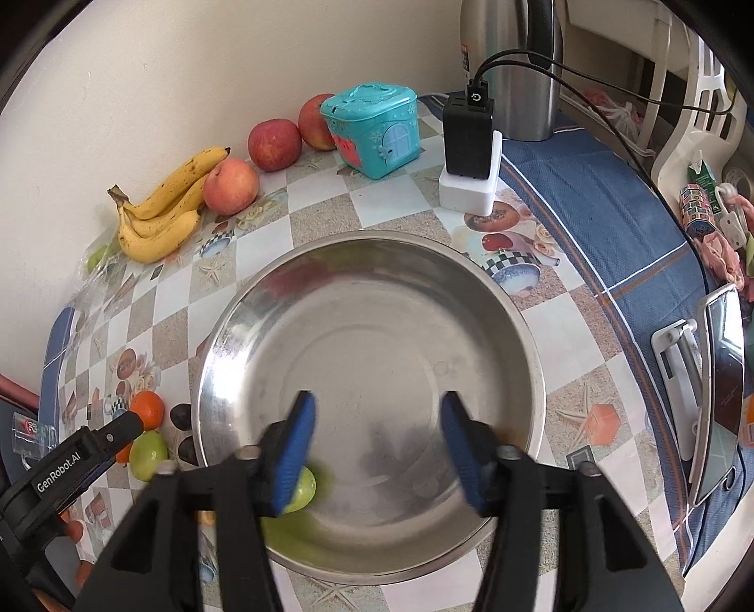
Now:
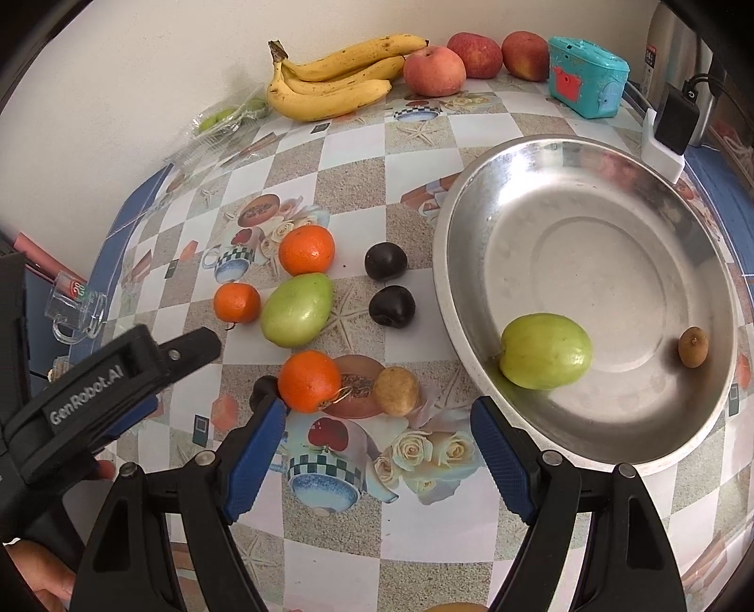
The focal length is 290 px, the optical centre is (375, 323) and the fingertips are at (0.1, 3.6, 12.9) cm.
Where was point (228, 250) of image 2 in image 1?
[115, 400]
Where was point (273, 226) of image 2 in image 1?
[135, 380]
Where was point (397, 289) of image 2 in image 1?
[190, 440]
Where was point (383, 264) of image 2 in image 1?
[181, 420]
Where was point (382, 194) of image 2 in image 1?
[186, 348]
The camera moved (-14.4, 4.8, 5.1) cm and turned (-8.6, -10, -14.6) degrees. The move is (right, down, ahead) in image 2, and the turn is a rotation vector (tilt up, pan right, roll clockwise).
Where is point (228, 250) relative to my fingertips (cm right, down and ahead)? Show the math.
Match in image 1: (115, 400)
Lens distortion: too large to triangulate
Estimated depth ~ 25.2 cm
Right of the camera ~ -14.5 cm
Down from the camera ~ -7.2 cm
Offset = (right, down, depth) - fingertips = (-14.5, -7.2, 25.2) - (0.1, 3.6, 12.9) = (-14.6, -10.8, 12.3) cm
Between the fingers? no
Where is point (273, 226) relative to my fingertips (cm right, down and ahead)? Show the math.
Match in image 1: (135, 380)
Lens distortion: too large to triangulate
Estimated depth ~ 24.3 cm
Right of the camera ~ -9.3 cm
Down from the camera ~ -9.0 cm
Offset = (right, down, depth) - fingertips = (-9.3, -9.0, 24.3) - (0.1, 3.6, 12.9) = (-9.4, -12.6, 11.4) cm
Between the fingers? no
